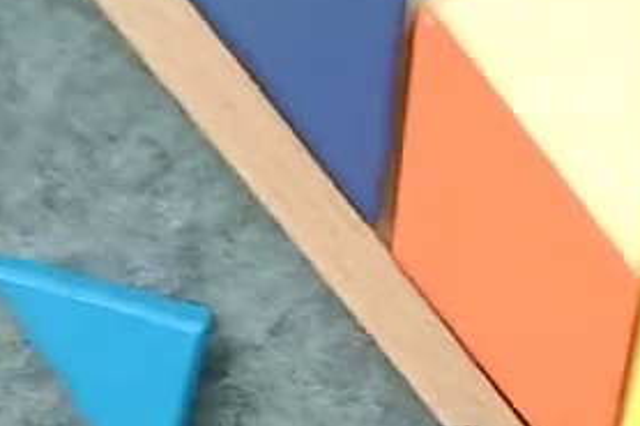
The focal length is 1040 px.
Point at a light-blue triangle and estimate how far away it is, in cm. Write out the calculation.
Position in the image: (113, 360)
Opposite edges: (57, 373), (174, 299)
Span in the image = sqrt((174 - 57)^2 + (373 - 299)^2) = 138 px
Actual span: about 2.1 cm
Distance = focal length * actual span / span in the image = 1040 * 2.1 / 138 = 15.8 cm
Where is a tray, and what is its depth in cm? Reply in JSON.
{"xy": [199, 58], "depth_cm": 14.4}
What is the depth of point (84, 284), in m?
0.16
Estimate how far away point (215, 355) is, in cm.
16.7
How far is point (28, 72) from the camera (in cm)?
15.5
